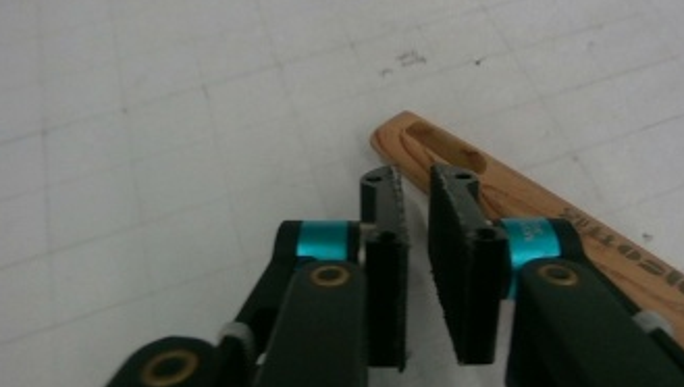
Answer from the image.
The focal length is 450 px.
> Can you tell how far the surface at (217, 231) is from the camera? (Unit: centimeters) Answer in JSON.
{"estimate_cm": 11.7}
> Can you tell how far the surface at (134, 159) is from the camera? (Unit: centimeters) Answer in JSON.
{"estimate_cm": 12.8}
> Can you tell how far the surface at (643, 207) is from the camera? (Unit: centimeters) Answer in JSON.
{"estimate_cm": 11.2}
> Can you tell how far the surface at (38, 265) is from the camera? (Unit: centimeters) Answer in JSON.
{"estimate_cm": 11.7}
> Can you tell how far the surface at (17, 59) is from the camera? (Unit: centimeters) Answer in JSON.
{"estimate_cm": 14.7}
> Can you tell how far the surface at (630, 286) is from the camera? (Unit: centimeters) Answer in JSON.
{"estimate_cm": 7.8}
